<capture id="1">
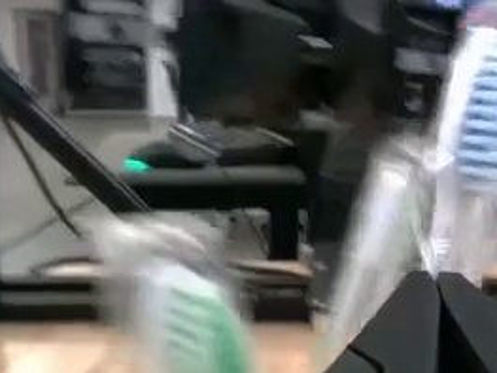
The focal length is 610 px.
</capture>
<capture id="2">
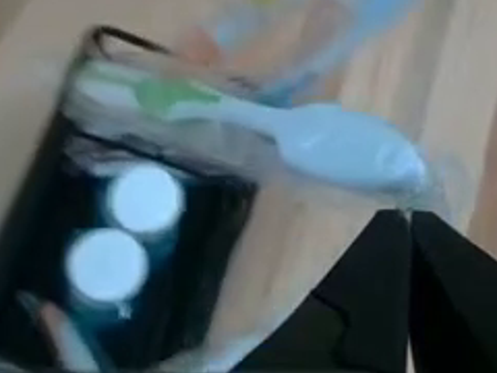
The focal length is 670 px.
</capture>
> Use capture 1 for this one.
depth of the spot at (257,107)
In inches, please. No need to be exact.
10 inches
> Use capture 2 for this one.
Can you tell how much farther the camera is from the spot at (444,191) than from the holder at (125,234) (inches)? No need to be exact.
6 inches
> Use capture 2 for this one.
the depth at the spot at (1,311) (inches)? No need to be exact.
11 inches
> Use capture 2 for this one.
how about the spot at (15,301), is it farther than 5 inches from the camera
yep
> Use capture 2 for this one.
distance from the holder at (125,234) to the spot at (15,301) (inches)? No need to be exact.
3 inches
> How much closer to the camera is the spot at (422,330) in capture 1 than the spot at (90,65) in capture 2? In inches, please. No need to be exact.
6 inches
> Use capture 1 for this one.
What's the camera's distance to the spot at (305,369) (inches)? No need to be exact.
19 inches
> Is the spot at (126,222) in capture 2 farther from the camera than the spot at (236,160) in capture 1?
nope
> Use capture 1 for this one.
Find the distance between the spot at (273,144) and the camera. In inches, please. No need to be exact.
41 inches
